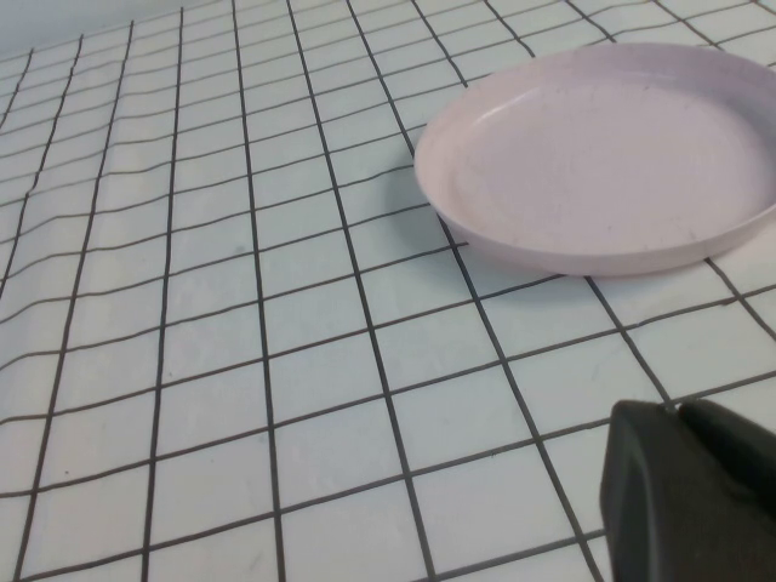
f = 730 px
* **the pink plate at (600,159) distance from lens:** 36 cm
